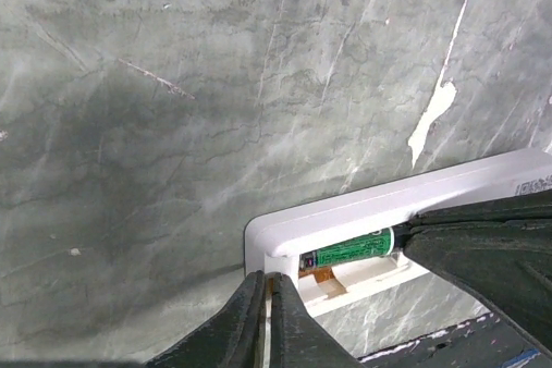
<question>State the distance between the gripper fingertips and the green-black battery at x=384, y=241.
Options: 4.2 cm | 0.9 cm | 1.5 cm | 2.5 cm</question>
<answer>4.2 cm</answer>
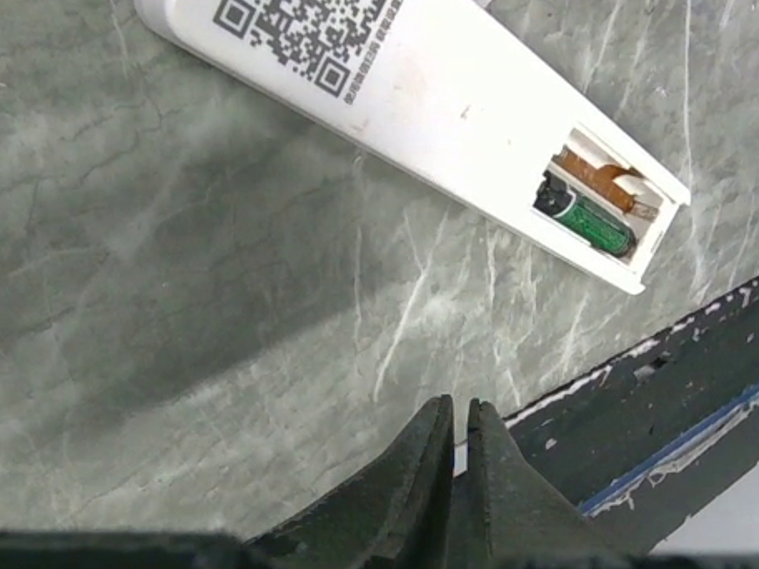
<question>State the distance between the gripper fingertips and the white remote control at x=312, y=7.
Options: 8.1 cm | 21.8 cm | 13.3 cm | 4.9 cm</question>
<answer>8.1 cm</answer>
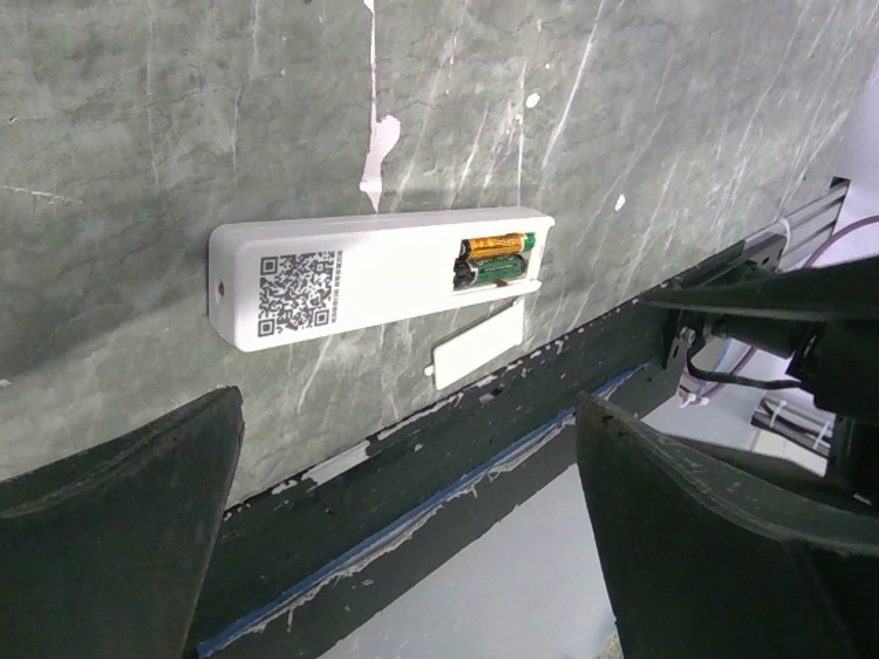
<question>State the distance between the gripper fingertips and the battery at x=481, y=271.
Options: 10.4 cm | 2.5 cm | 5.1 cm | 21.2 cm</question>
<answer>10.4 cm</answer>
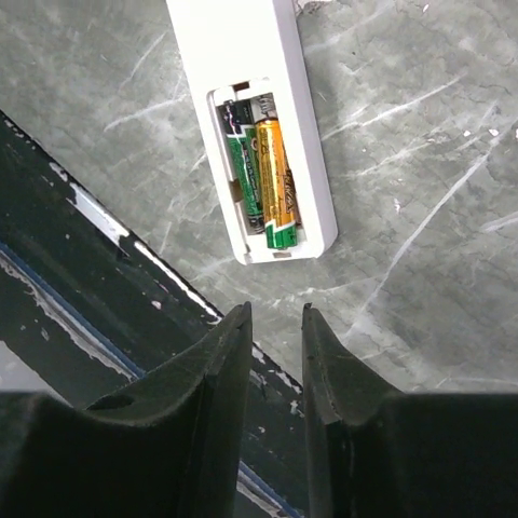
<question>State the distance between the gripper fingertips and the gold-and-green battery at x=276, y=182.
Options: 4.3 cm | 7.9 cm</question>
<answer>4.3 cm</answer>
